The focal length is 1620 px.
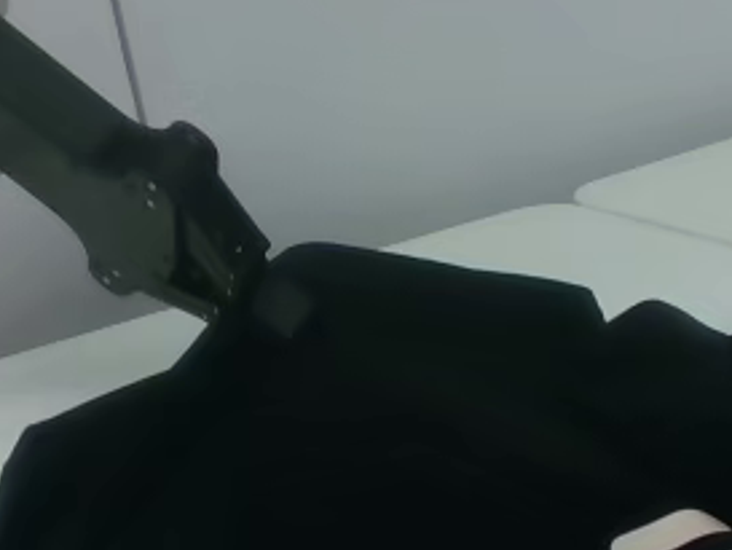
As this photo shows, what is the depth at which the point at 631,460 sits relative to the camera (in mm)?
498

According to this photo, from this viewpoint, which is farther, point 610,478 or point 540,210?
point 540,210

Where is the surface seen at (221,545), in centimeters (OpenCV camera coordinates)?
(-4.4, 8.3, 49.8)

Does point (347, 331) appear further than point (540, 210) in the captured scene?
No

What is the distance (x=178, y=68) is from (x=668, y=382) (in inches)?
16.72

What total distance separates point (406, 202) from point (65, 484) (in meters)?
0.426

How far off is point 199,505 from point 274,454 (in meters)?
0.035

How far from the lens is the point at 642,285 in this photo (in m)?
0.726

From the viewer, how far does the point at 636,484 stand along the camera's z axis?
0.485 metres

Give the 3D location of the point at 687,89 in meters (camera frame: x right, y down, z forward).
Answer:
(0.196, -0.112, 0.985)

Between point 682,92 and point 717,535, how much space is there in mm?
568

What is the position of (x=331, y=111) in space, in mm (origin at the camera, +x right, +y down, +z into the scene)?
(-19, -91, 907)

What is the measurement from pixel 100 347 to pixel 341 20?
24.3 cm

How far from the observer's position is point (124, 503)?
532mm

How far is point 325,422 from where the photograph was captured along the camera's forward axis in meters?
0.557

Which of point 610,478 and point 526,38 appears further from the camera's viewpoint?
point 526,38

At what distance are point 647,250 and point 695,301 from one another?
0.277 ft

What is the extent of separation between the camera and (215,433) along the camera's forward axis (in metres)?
0.566

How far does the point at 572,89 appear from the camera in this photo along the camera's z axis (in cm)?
95.8

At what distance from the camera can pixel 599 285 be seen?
73.5 centimetres

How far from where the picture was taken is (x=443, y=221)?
947 mm
